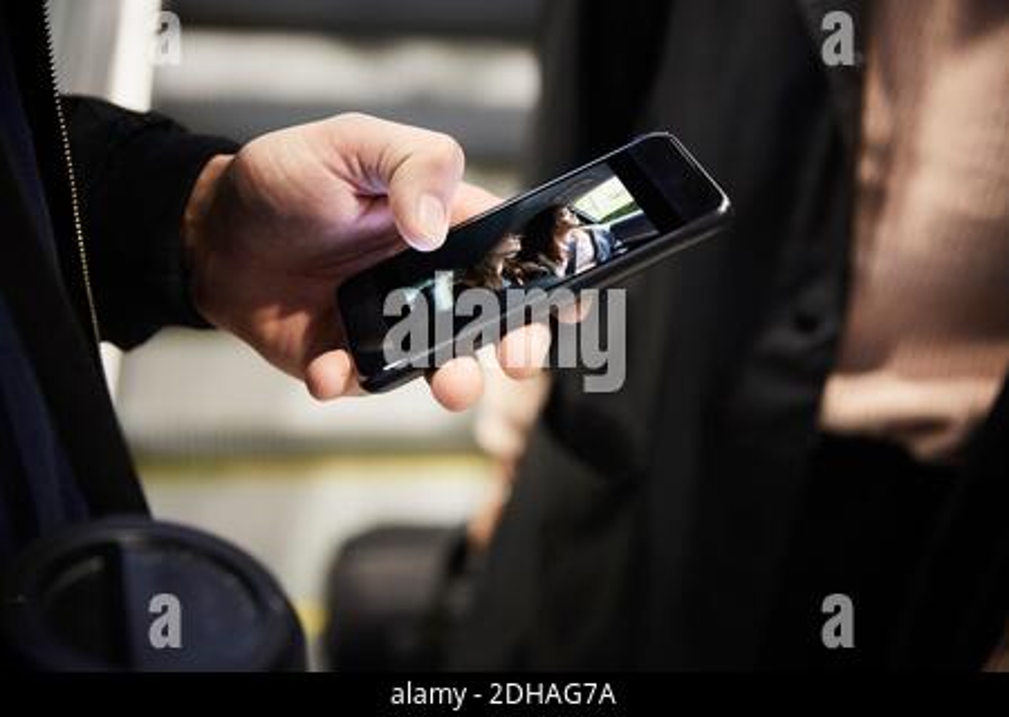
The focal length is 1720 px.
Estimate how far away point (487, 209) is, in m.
0.58
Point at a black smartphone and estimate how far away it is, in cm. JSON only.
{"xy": [534, 254], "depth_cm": 57.6}
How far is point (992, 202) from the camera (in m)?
0.72
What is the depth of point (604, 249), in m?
0.57
